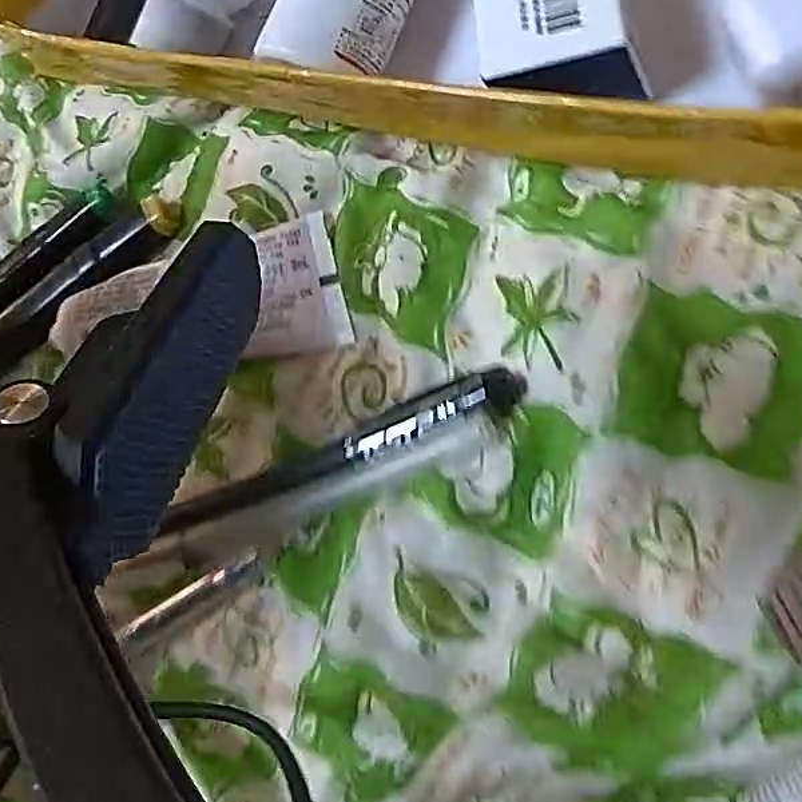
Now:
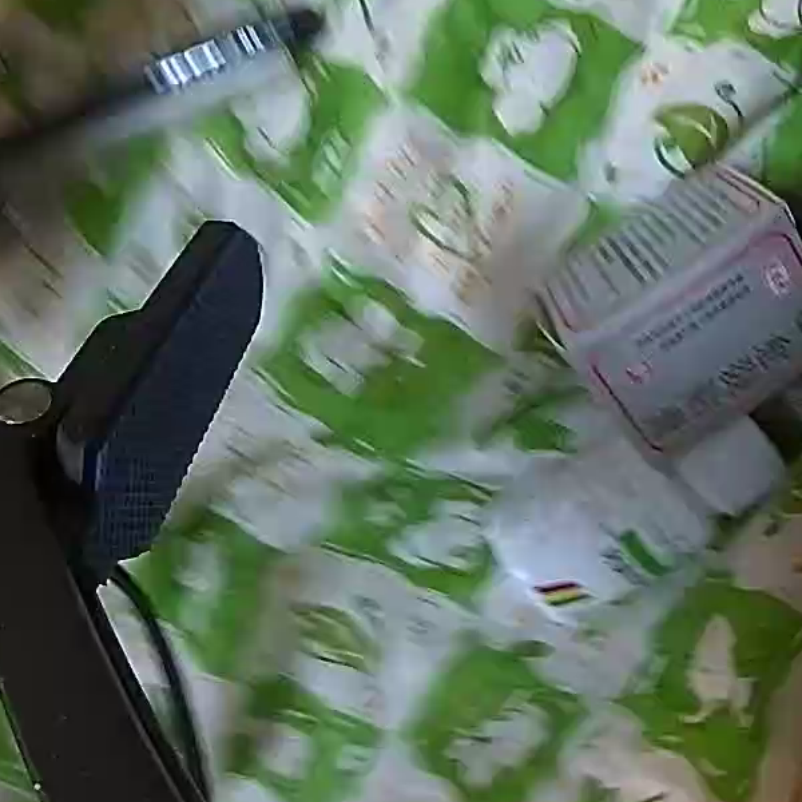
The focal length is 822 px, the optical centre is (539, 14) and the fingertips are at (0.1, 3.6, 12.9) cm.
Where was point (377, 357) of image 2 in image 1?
[614, 683]
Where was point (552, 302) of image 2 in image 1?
[785, 610]
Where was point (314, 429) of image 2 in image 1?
[554, 757]
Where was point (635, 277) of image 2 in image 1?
out of view
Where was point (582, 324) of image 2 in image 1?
out of view
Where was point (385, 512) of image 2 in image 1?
out of view
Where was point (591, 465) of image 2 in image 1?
out of view
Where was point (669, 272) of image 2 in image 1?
out of view
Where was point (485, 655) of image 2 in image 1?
out of view
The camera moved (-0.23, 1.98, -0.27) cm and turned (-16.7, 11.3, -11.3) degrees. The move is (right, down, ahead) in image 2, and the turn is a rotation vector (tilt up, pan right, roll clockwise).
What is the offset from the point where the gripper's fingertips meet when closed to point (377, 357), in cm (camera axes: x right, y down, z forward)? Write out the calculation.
In image 1: (614, 683)
Lens distortion: too large to triangulate
Depth: about 16.0 cm
Right of the camera: about -3.4 cm
Down from the camera: about 7.2 cm
Offset = (right, down, depth) - fingertips = (-3.4, 7.2, 16.0) - (0.1, 3.6, 12.9) = (-3.5, 3.6, 3.1) cm
Between the fingers? no
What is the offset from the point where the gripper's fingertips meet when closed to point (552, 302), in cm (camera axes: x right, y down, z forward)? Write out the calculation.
In image 1: (785, 610)
Lens distortion: too large to triangulate
Depth: about 14.7 cm
Right of the camera: about 0.2 cm
Down from the camera: about 5.4 cm
Offset = (right, down, depth) - fingertips = (0.2, 5.4, 14.7) - (0.1, 3.6, 12.9) = (0.1, 1.8, 1.8) cm
Between the fingers? no
